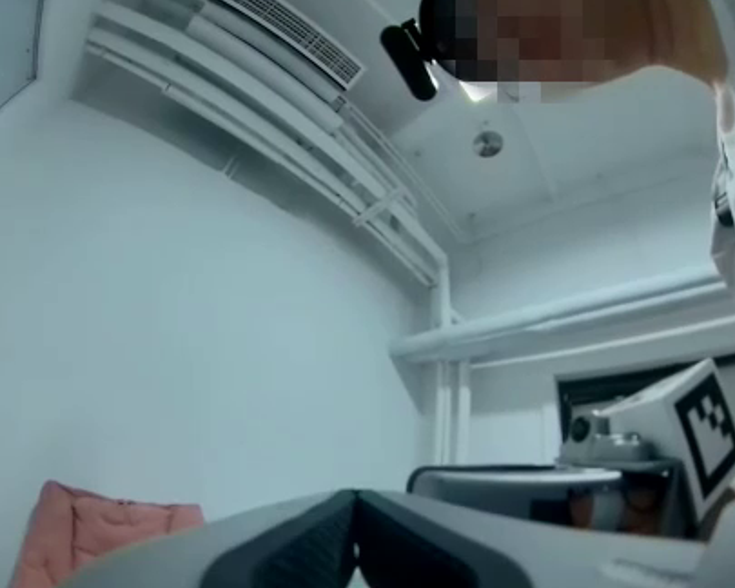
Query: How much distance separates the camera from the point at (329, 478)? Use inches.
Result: Estimated at 53.5 inches.
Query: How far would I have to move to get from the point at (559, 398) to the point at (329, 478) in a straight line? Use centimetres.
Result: Just about 165.9 centimetres.
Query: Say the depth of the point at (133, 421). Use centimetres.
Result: Looks like 80.0 centimetres.
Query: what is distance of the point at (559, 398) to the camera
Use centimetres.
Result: The depth is 163.0 centimetres.
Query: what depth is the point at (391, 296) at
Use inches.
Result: About 95.0 inches.
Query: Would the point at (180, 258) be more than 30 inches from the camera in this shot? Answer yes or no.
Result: Yes.
